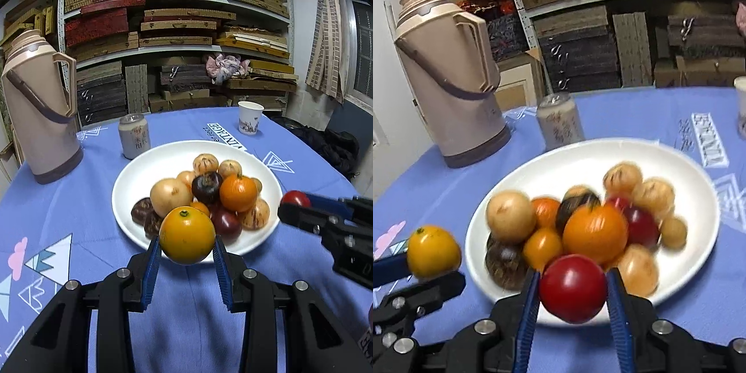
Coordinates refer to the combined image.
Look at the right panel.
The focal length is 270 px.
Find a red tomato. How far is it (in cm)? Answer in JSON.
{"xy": [573, 288], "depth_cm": 10.5}
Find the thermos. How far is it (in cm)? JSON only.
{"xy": [448, 79], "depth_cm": 38.6}
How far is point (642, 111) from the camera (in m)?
0.482
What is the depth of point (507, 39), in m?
1.275
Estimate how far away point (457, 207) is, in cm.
39.0
